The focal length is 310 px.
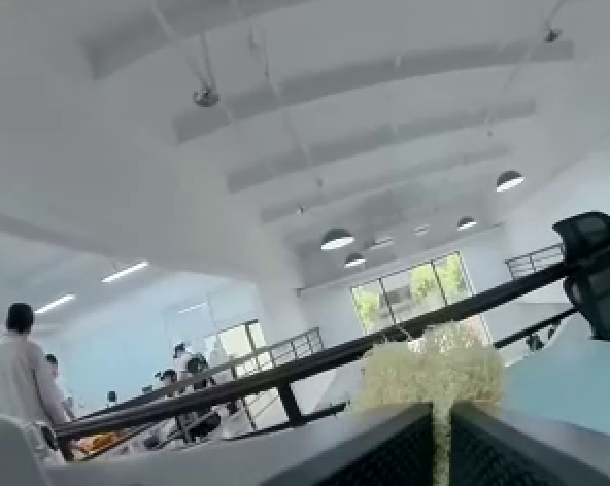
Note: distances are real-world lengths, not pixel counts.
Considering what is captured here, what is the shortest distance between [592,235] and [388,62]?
3.418 meters

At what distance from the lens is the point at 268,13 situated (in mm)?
2368

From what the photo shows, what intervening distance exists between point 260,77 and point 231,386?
3.220m

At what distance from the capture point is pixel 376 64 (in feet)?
11.375

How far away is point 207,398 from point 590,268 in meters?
1.656

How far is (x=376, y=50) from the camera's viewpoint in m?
3.212

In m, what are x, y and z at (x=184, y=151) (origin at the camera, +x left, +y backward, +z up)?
(1.646, -4.280, 1.181)

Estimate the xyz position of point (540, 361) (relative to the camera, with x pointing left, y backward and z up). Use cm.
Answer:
(-75.1, -77.6, -41.9)

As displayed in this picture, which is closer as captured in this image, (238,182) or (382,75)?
(382,75)

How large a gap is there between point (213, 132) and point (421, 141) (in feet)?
10.766

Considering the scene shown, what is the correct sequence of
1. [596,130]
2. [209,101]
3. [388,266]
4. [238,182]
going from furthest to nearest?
1. [388,266]
2. [238,182]
3. [596,130]
4. [209,101]

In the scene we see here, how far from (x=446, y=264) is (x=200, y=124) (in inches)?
219.76

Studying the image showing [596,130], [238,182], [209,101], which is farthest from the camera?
[238,182]

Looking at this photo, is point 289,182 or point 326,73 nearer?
point 326,73

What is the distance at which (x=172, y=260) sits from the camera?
12.759 ft

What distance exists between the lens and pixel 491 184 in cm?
599.4

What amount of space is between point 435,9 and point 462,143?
308.8 cm

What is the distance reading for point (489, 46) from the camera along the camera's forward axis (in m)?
3.102

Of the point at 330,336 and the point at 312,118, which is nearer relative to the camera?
the point at 312,118

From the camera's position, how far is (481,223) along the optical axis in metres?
6.173

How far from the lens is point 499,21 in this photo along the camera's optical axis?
267.3 centimetres

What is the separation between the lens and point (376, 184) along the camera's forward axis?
235.42 inches

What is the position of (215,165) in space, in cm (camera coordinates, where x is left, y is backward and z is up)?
(137.1, -485.7, 112.8)
